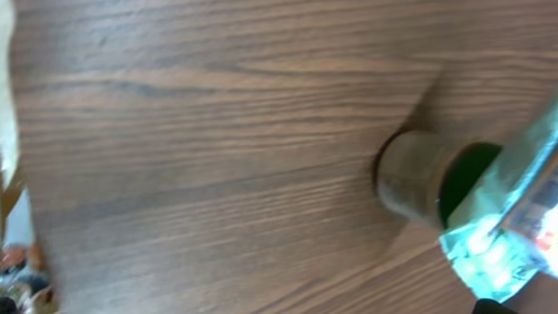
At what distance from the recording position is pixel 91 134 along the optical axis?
22.1 centimetres

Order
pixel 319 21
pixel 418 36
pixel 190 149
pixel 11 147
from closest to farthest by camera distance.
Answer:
pixel 11 147, pixel 190 149, pixel 319 21, pixel 418 36

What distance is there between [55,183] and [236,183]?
0.357ft

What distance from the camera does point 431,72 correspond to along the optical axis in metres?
0.337

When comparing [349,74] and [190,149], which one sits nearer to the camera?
[190,149]

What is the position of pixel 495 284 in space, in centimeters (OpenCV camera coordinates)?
(12.8, 7.6, 26.0)

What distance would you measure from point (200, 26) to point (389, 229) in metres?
0.221

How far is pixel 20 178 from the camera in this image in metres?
0.200

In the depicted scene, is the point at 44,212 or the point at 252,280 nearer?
the point at 44,212

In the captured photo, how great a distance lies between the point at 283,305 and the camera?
1.032 feet

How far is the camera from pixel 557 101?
0.829ft

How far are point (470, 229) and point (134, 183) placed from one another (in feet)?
0.614

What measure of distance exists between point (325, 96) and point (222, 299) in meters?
0.156

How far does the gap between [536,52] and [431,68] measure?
0.420 feet

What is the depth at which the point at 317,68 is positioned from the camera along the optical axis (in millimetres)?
285

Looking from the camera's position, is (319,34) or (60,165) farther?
(319,34)

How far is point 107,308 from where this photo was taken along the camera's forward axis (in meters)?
0.246

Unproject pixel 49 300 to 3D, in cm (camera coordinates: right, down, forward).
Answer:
(-11.4, 7.2, 19.8)

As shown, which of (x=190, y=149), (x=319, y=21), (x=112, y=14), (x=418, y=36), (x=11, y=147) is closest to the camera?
(x=11, y=147)

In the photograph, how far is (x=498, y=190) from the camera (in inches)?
9.36

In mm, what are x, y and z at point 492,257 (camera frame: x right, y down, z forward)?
(121, 58, 250)

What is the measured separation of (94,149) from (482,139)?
0.321m

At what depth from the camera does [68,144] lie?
0.708 ft
